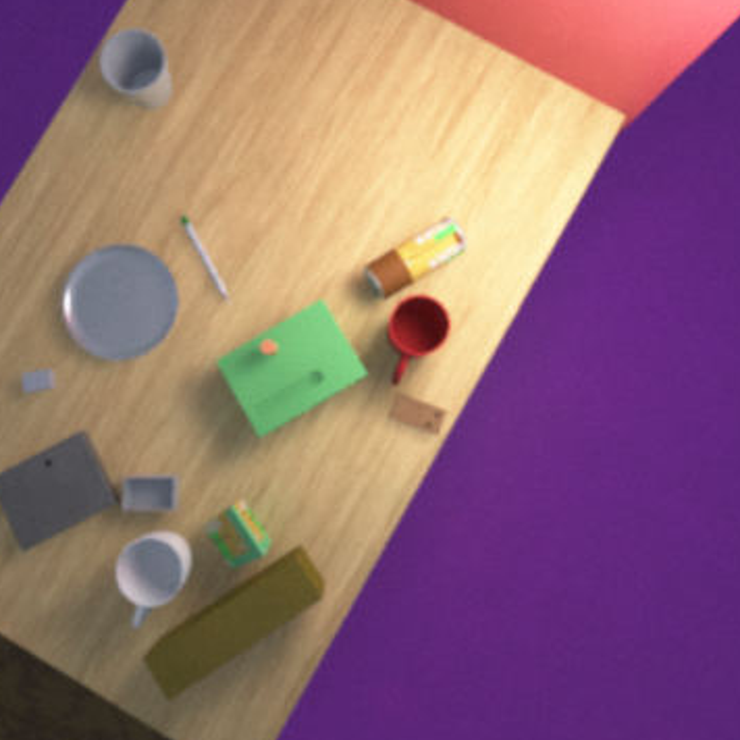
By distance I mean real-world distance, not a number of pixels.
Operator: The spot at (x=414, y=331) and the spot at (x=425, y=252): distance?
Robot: 10.9 centimetres
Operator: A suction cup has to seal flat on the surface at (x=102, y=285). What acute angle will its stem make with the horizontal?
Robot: 90°
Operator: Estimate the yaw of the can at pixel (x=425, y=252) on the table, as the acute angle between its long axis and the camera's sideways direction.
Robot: 31°
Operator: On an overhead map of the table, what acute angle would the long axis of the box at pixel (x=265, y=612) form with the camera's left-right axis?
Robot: 33°
